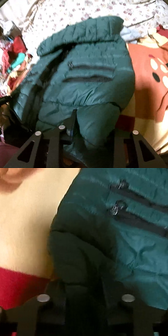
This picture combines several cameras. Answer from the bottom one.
| the dark green quilted jacket seen at (147, 207) camera range (cm) | 18.1 |
| nearest to cam (point (121, 175)|point (17, 290)) | point (17, 290) |
| real distance the dark green quilted jacket seen at (147, 207) to point (130, 206) (cm) | 2.6 |
| range to point (64, 241) (cm) | 13.1 |
| farther target (point (165, 225), point (129, 257)) | point (165, 225) |
